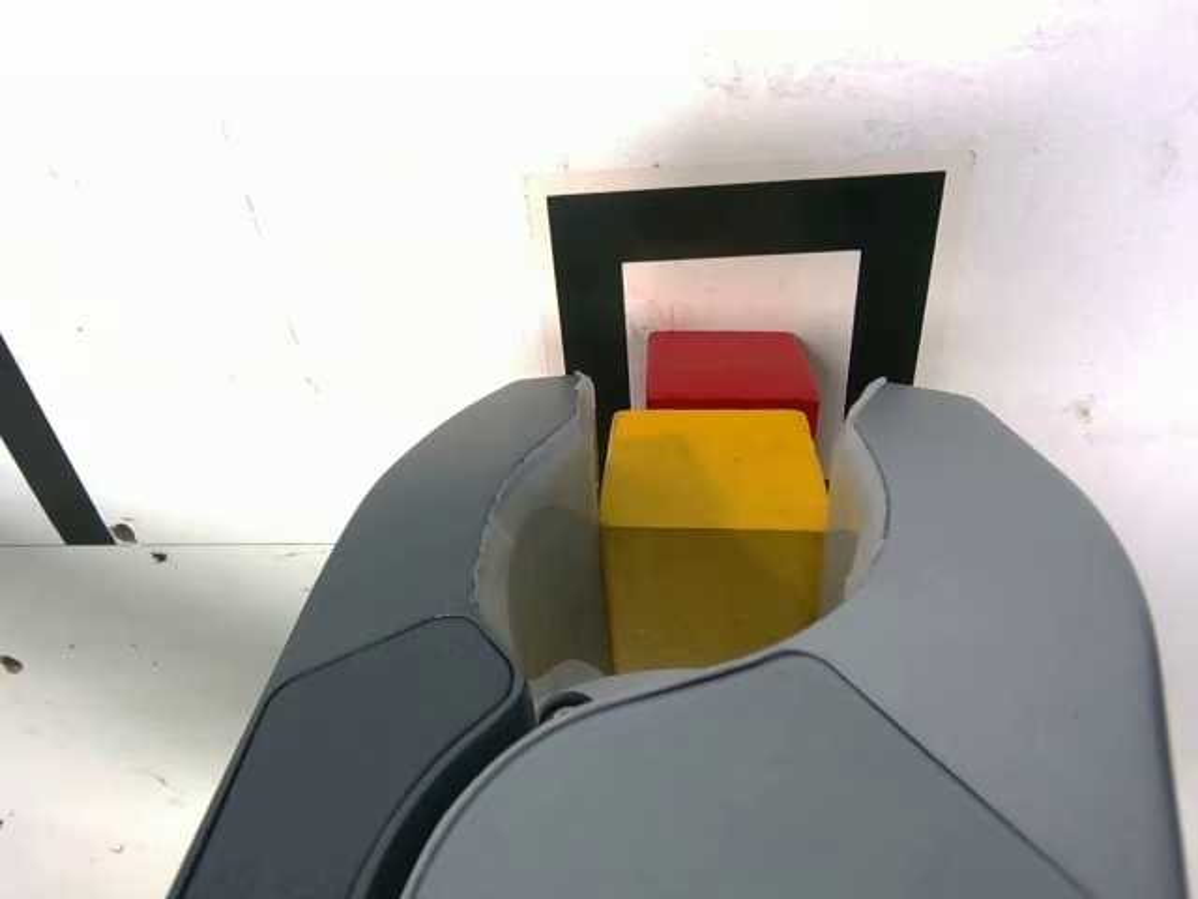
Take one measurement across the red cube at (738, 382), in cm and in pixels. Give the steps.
Physical size: about 3.9 cm
Opposite edges: (647, 379), (817, 385)
Apparent size = sqrt((817 - 647)^2 + (385 - 379)^2) = 170 px
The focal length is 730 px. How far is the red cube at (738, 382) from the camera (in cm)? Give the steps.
Depth = focal length * physical size / apparent size = 730 * 3.9 / 170 = 16.7 cm
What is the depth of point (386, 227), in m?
0.193
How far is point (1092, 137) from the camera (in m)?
0.169
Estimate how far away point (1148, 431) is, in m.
0.206
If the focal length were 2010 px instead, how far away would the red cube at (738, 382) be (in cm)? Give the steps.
Depth = focal length * physical size / apparent size = 2010 * 3.9 / 170 = 46.1 cm
